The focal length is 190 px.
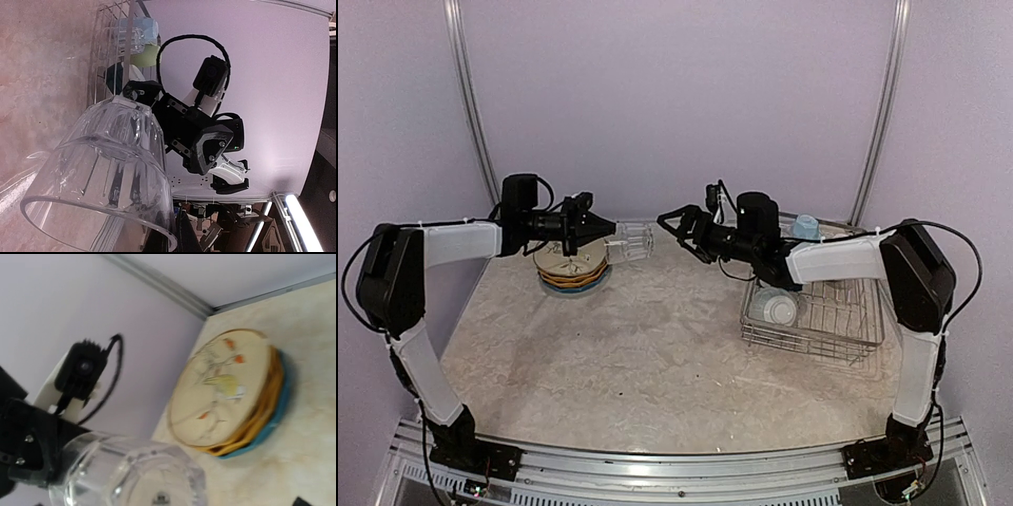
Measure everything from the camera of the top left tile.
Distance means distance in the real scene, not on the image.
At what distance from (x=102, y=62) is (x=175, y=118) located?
0.337m

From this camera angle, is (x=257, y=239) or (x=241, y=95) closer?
(x=241, y=95)

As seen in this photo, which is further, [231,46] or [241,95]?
[241,95]

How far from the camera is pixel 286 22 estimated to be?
618 mm

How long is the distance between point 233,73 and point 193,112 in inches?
23.69

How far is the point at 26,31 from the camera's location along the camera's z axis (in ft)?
0.648

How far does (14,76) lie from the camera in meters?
0.195

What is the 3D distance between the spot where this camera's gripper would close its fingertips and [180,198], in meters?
0.975

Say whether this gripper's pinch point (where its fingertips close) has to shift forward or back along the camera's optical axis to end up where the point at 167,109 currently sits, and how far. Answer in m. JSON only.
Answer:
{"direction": "forward", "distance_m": 0.136}

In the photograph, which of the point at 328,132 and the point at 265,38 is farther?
the point at 328,132

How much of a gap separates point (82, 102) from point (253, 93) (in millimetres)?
680

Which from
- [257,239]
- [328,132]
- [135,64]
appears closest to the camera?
[135,64]

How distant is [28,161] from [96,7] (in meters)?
0.392

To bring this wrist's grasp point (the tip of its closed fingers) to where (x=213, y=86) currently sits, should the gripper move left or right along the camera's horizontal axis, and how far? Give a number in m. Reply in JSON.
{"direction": "right", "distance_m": 0.058}

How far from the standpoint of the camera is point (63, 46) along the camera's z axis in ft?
0.966

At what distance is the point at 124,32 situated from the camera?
0.382 metres

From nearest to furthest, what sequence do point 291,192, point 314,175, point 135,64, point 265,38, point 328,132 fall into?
point 135,64, point 265,38, point 291,192, point 328,132, point 314,175

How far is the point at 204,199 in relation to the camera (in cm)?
97.6

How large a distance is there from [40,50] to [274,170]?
1042mm

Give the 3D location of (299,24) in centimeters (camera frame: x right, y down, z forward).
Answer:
(59.8, -46.2, 60.6)

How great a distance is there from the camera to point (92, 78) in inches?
16.25

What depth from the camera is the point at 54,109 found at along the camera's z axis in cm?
29.2

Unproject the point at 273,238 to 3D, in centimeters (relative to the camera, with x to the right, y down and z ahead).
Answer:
(199.3, 212.4, 269.5)

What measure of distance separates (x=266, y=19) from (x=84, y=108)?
0.787 metres

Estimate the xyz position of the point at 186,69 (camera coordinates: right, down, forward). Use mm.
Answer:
(76, -243, 758)

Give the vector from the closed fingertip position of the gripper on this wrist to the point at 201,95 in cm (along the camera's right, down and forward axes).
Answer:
(4.3, -9.3, 15.2)

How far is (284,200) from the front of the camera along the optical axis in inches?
31.15
